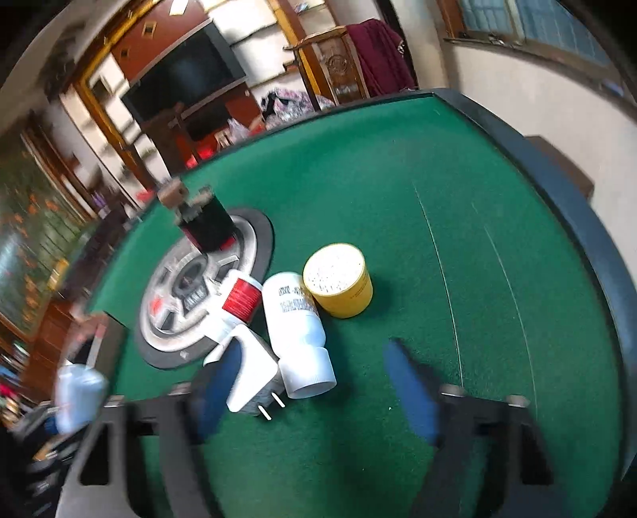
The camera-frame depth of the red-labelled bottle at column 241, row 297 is 0.179 metres.
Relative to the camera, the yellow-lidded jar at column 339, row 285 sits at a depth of 0.150 metres.
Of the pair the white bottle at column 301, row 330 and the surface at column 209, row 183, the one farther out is the surface at column 209, row 183.
